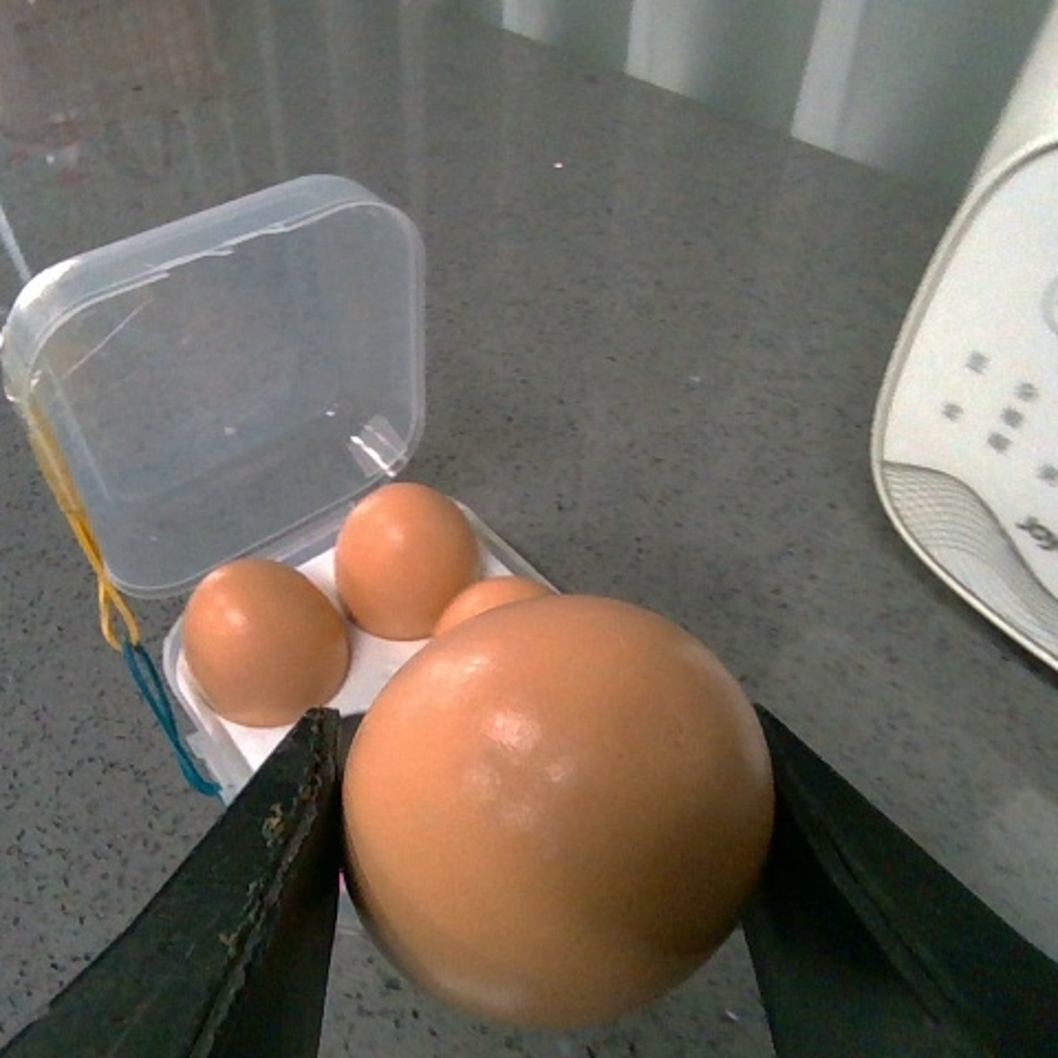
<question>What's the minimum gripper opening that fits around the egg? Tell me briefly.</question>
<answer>About 4 cm across.</answer>
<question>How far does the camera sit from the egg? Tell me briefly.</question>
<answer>Around 7 cm.</answer>
